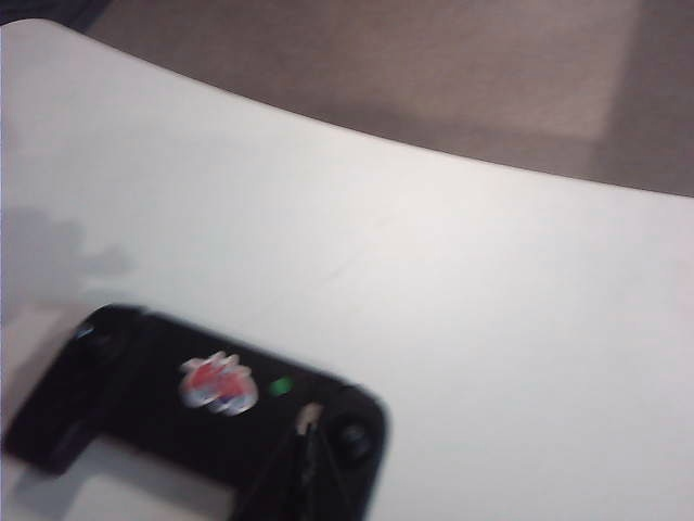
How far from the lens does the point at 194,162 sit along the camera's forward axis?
402 millimetres

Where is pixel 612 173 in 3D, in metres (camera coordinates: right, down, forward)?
(0.605, -0.200, 1.158)

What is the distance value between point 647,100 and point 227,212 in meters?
1.24

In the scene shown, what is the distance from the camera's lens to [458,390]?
0.33 m

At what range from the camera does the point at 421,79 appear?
129.7 cm

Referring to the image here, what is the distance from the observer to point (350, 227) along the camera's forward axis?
378mm

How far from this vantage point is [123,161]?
0.40 metres

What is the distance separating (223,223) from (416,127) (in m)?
0.94

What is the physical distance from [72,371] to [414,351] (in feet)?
0.71

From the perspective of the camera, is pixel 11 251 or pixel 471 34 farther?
pixel 471 34

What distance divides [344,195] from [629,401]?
24.3cm

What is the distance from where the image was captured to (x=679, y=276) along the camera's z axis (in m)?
0.35

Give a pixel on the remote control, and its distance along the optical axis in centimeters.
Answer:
[195,403], 30.1 centimeters

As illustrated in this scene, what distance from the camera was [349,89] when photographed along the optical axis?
1.30 meters

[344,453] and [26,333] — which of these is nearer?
[344,453]

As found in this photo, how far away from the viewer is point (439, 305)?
351 mm

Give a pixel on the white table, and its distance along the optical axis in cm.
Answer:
(455, 271), 36.0 cm

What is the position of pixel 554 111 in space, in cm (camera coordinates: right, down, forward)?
(50.2, -36.8, 123.4)

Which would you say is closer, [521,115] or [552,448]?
[552,448]
